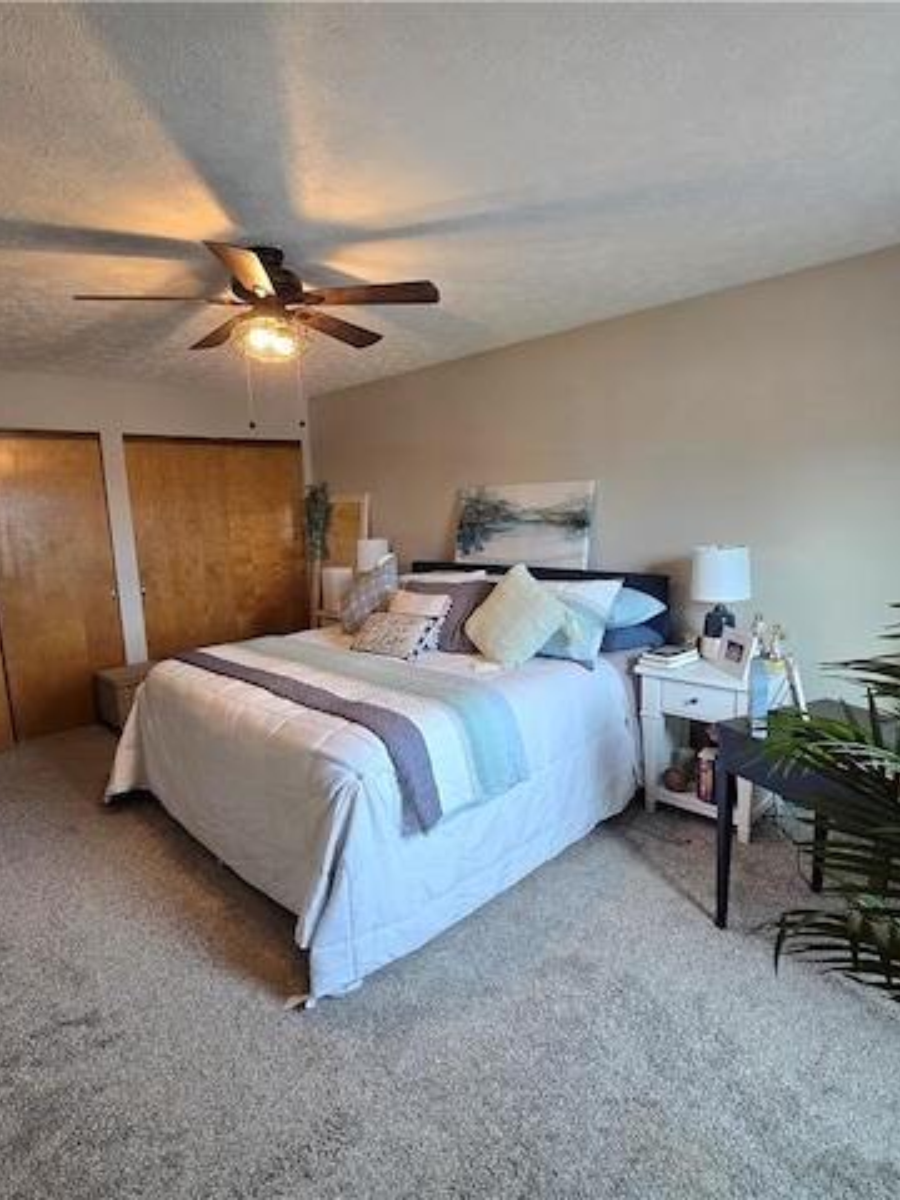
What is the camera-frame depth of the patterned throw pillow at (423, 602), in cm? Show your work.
Opposite edges: (389, 599), (450, 607)
Real span across the view ≈ 32.5 cm
Apparent span = sqrt((450 - 389)^2 + (607 - 599)^2) = 62 px
Focal length ≈ 630 px
Distance = focal length * real span / apparent span = 630 * 32.5 / 62 = 330.2 cm
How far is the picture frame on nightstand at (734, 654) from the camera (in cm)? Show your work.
Opposite edges: (741, 629), (728, 674)
Real span across the view ≈ 20.2 cm
Apparent span = sqrt((741 - 728)^2 + (674 - 629)^2) = 47 px
Distance = focal length * real span / apparent span = 630 * 20.2 / 47 = 270.8 cm
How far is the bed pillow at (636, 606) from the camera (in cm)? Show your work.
Opposite edges: (610, 610), (666, 610)
Real span across the view ≈ 28.3 cm
Apparent span = 666 - 610 = 56 px
Distance = focal length * real span / apparent span = 630 * 28.3 / 56 = 318.4 cm
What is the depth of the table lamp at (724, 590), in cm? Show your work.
Opposite edges: (719, 545), (719, 637)
Real span across the view ≈ 39.7 cm
Apparent span = 637 - 545 = 92 px
Distance = focal length * real span / apparent span = 630 * 39.7 / 92 = 271.9 cm
